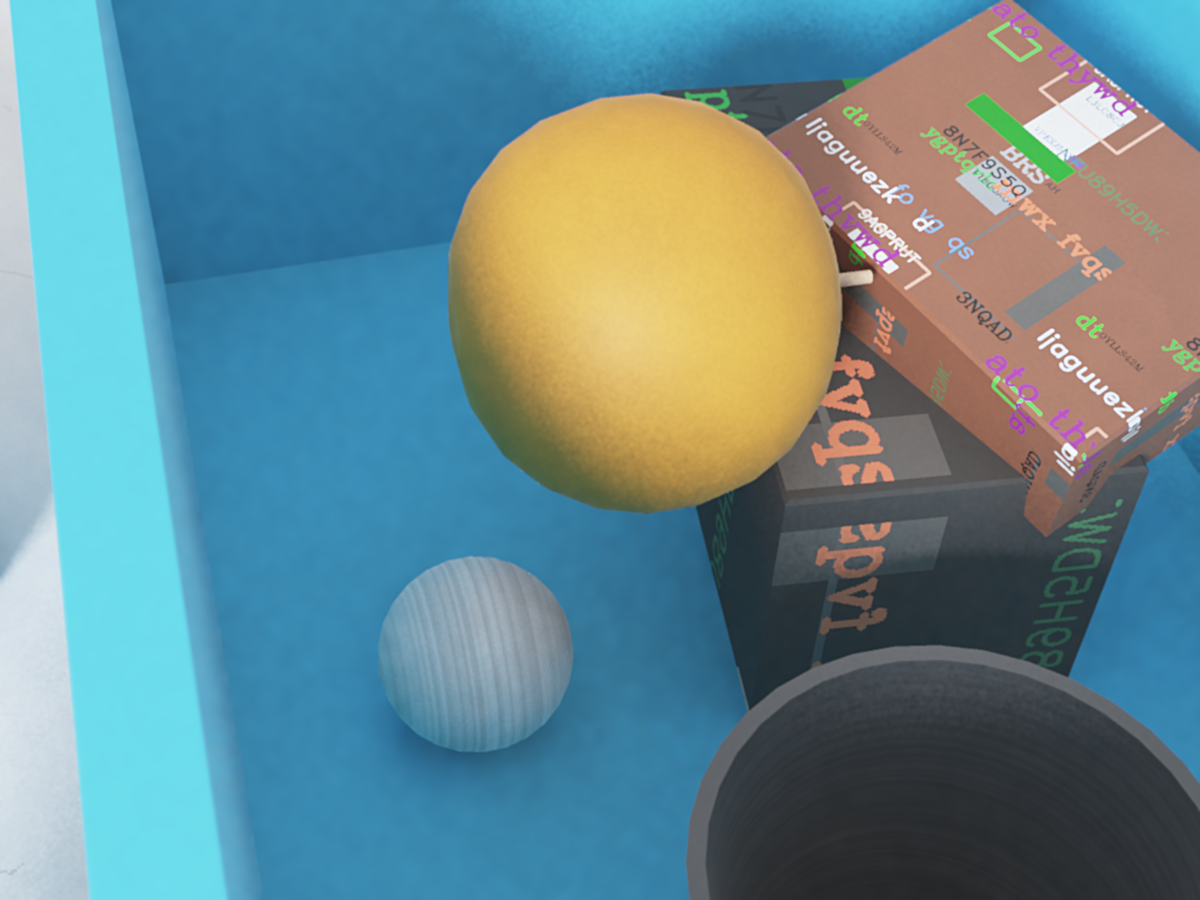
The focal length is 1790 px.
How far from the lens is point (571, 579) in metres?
0.406

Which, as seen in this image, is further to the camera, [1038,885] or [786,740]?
[1038,885]

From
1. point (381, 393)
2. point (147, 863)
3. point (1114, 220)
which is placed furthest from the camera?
point (381, 393)

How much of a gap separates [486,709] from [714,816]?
8.0 cm

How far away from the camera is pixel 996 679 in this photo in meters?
0.301

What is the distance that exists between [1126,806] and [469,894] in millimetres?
129

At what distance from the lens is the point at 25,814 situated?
0.364 meters

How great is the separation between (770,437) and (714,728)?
0.096 m

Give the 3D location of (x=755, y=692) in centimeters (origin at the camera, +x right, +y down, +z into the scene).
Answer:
(3.2, 5.0, 37.2)

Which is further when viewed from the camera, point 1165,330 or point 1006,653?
point 1006,653

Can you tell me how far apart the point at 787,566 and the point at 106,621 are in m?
0.178

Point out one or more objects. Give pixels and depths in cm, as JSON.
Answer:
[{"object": "ball", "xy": [475, 654], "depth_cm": 34.7}]

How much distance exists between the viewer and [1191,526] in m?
0.424

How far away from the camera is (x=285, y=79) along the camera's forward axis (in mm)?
432

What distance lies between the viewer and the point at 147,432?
206mm

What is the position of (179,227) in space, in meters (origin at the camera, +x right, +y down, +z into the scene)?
(-0.107, -0.057, 0.456)

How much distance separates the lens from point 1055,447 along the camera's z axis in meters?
0.321

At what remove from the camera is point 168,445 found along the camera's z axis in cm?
23.9
